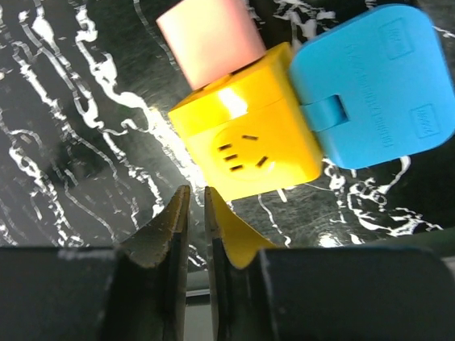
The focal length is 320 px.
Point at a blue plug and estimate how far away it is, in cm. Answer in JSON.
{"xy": [374, 87], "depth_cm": 13.4}
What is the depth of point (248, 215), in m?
0.252
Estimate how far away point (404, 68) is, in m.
0.127
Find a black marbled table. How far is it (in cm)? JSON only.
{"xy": [35, 75], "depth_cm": 26.9}
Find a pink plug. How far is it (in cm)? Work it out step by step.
Position in the image: (209, 31)
Opposite edges: (172, 51), (249, 12)
Size in the image = √((249 - 172)² + (51 - 12)²) = 86 px
Actual size ≈ 4.4 cm
Distance from the camera = focal length · actual size / size in the image = 320 · 4.4 / 86 = 16.4 cm
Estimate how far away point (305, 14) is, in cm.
16.9
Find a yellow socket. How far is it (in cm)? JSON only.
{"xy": [249, 147], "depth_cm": 15.3}
